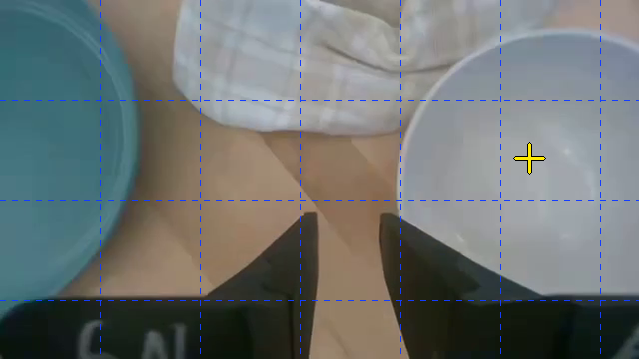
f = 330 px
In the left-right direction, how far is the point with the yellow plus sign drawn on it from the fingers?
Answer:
Right: 13.6 cm.
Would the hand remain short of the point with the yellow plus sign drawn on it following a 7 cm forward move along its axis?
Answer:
Yes.
